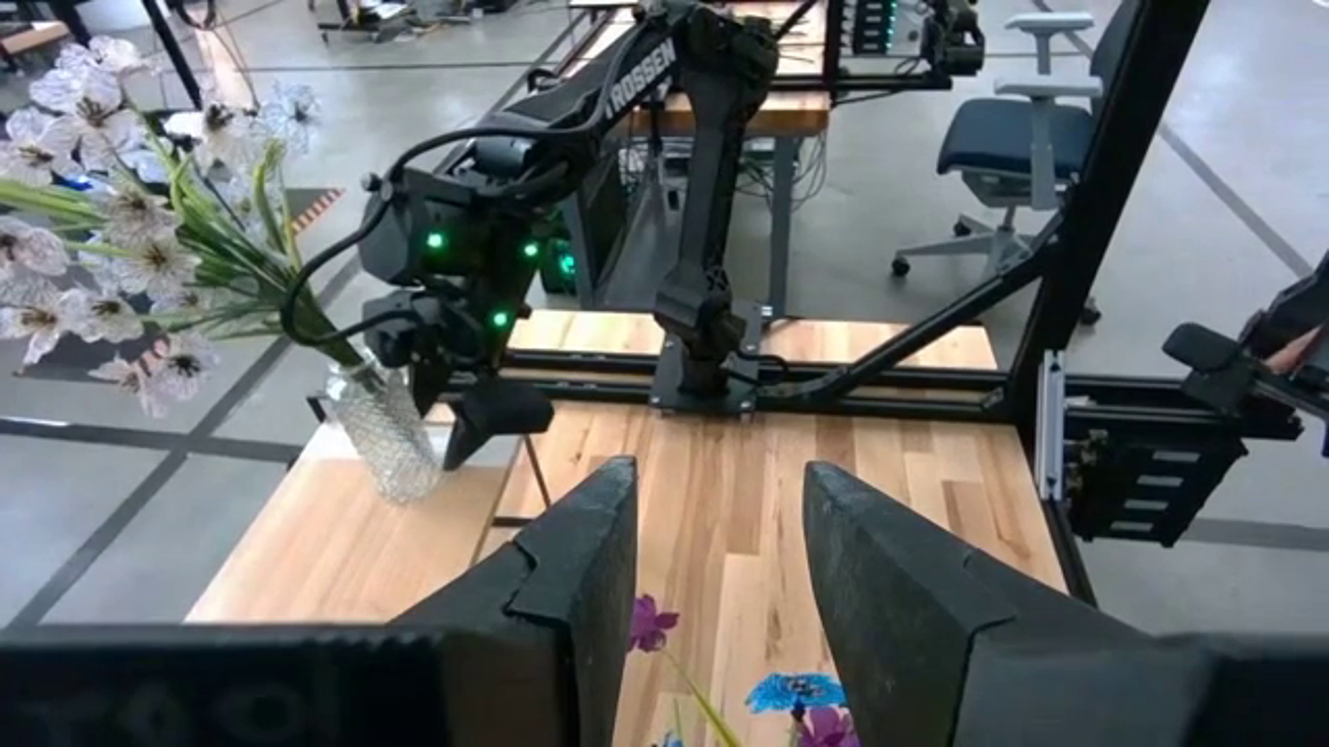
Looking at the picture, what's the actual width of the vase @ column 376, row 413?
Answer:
2.0in.
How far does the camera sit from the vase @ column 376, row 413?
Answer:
19.9in.
